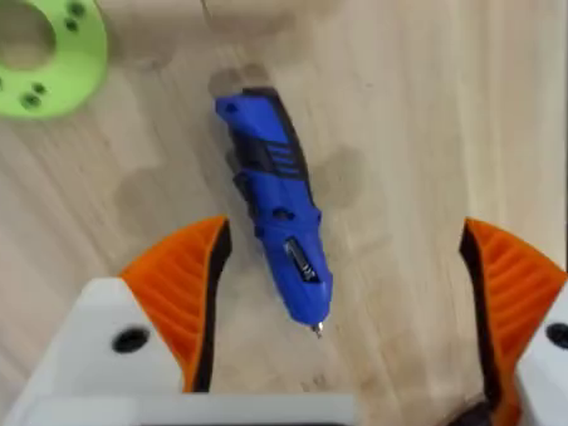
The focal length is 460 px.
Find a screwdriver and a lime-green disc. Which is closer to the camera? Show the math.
Screwdriver: pixel (277, 213), depth ≈ 34.0 cm
Lime-green disc: pixel (19, 50), depth ≈ 26.6 cm
Compare the depths: 26.6 < 34.0
Answer: lime-green disc
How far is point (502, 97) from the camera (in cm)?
44.9
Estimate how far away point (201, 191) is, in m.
0.353
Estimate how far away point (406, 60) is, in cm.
38.6
